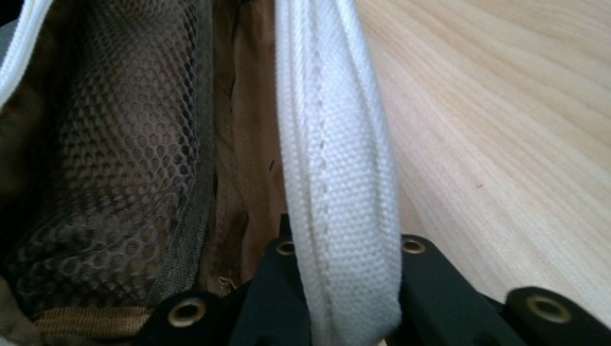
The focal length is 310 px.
Q1. Under 10 inches from the camera, the spot at (535, 51)?
(A) Yes (B) No
A1. A

Q2. Distance between the spot at (494, 84) and the spot at (257, 289) please
(A) 4.3 inches (B) 6.9 inches
A2. B

Q3. depth from camera for the spot at (257, 289)
(A) 2.4 inches (B) 5.0 inches (C) 1.7 inches (D) 3.4 inches
A3. A

Q4. What distance is the spot at (605, 205) from the camera at?
(A) 5.5 inches (B) 1.4 inches (C) 2.7 inches
A4. A

Q5. For this image, determine the depth of the spot at (494, 84).
(A) 6.8 inches (B) 4.0 inches
A5. A

Q6. nearer the camera? the spot at (319, 276) or the spot at (444, 64)
(A) the spot at (444, 64) (B) the spot at (319, 276)
A6. B

Q7. How far does the camera sit from the spot at (467, 26)?
(A) 11.8 inches (B) 7.5 inches
A7. B

